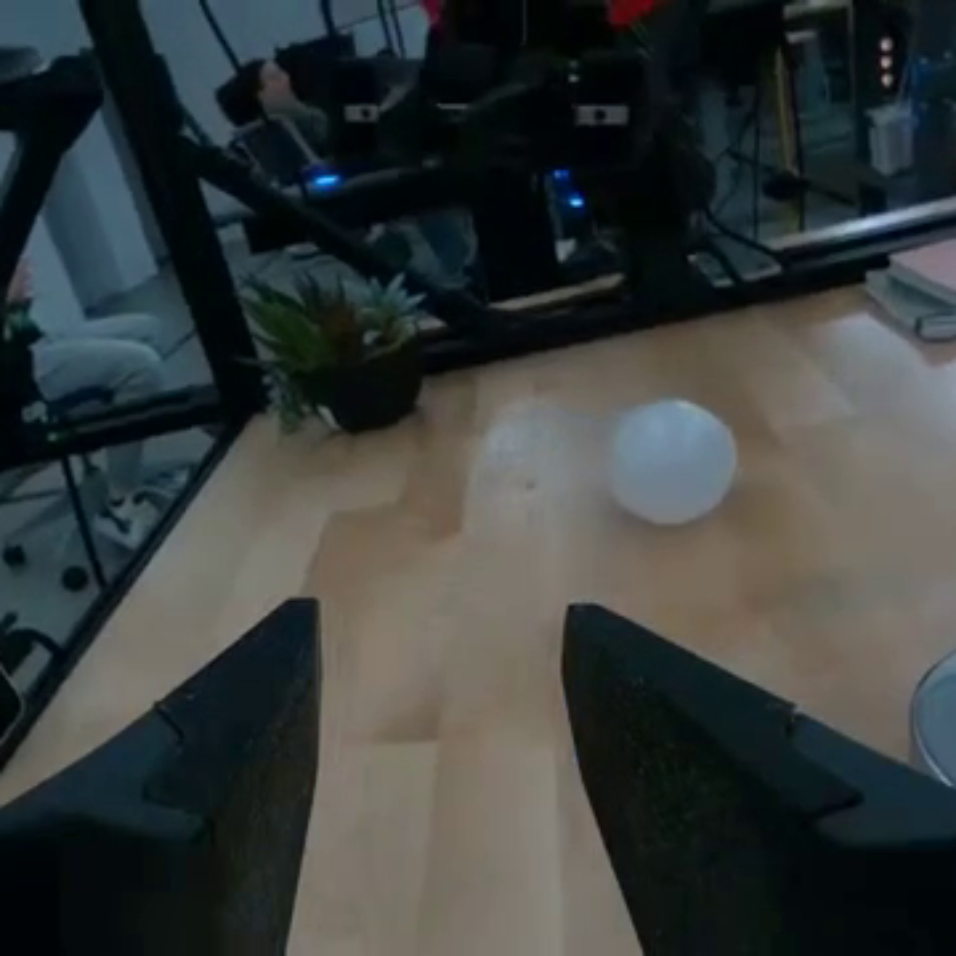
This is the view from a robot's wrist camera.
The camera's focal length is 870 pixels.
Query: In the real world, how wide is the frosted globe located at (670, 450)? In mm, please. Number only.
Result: 58
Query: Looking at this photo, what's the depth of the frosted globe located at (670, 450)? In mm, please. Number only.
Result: 404
